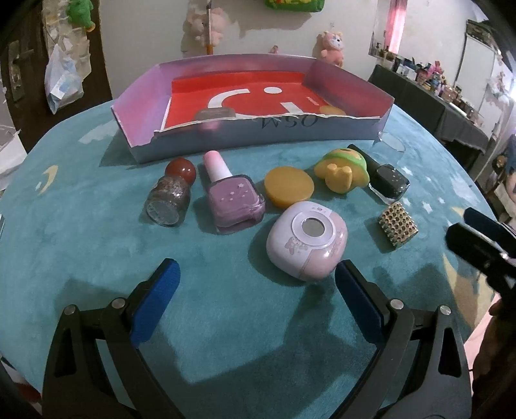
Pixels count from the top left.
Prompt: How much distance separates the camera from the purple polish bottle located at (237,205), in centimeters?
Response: It's about 12.8 centimeters away.

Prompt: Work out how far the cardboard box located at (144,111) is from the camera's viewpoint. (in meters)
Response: Roughly 0.192 meters from the viewpoint.

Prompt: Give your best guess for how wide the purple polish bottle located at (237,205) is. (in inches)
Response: It's about 1.3 inches across.

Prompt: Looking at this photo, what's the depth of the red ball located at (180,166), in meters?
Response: 0.145 meters.

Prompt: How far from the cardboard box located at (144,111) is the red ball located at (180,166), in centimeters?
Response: Estimated: 12.2 centimeters.

